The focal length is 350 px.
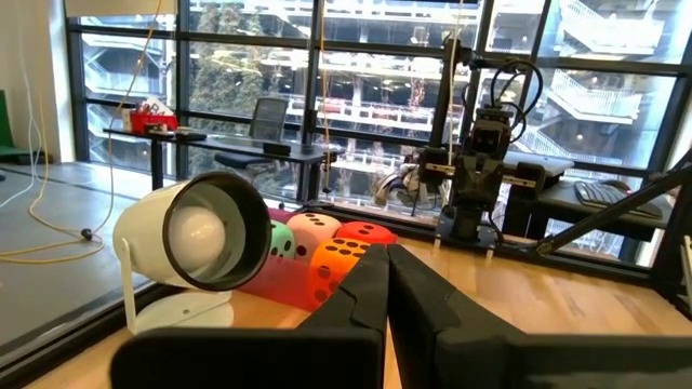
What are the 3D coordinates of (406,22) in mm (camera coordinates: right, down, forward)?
(370, -1147, 2268)

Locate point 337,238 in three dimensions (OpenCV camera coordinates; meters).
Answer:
(-0.015, 0.054, 0.466)

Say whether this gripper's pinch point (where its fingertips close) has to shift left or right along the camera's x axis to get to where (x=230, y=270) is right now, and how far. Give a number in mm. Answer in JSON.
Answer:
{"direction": "left", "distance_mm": 125}

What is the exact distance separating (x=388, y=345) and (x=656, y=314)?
38.9 centimetres

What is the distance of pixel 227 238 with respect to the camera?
0.350 metres

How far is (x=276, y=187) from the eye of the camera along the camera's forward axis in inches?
105.84

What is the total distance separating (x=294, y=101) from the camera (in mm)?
2667

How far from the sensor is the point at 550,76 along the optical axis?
2079mm

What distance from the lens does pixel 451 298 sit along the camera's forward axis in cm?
7.0

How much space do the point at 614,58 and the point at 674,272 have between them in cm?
193.0

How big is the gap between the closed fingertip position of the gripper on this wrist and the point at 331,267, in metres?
0.325

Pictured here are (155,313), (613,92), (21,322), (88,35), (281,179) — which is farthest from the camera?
(88,35)

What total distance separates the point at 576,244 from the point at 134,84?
3.484 meters

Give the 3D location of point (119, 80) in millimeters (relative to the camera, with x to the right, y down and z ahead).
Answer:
(-2035, -1040, 3063)

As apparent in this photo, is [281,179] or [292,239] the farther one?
[281,179]

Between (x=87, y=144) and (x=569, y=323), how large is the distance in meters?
4.040

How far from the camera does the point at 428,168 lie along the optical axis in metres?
0.600

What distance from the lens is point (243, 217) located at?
0.363 metres

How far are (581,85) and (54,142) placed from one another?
418.9 cm

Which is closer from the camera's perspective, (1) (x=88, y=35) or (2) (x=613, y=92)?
(2) (x=613, y=92)

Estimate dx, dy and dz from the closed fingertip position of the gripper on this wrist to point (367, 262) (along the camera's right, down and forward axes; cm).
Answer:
(-0.6, -0.3, -2.0)

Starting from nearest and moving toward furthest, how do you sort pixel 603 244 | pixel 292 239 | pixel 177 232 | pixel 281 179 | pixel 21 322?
pixel 177 232, pixel 292 239, pixel 603 244, pixel 21 322, pixel 281 179

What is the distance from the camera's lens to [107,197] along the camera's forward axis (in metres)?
2.657

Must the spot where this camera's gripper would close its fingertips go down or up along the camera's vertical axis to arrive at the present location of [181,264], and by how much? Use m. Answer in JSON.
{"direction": "down", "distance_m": 0.041}

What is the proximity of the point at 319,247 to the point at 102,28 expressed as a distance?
3630 mm

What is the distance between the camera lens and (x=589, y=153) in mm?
2109

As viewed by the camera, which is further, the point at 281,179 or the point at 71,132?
the point at 71,132
